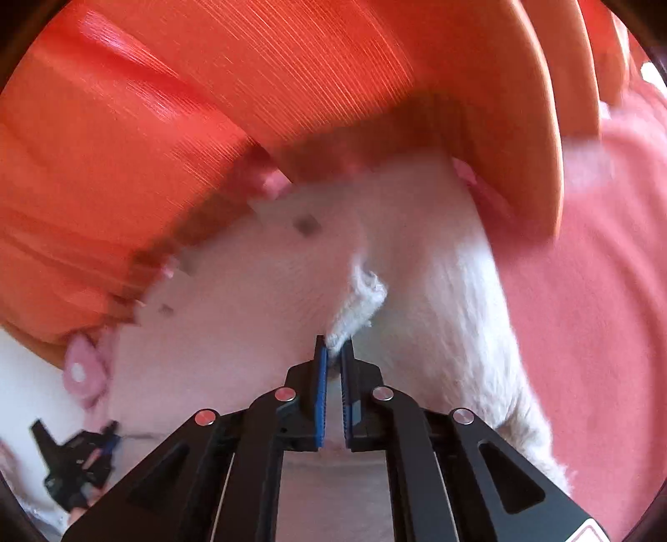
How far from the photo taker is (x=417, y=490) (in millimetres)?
38

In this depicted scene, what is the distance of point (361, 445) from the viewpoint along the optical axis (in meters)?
0.065
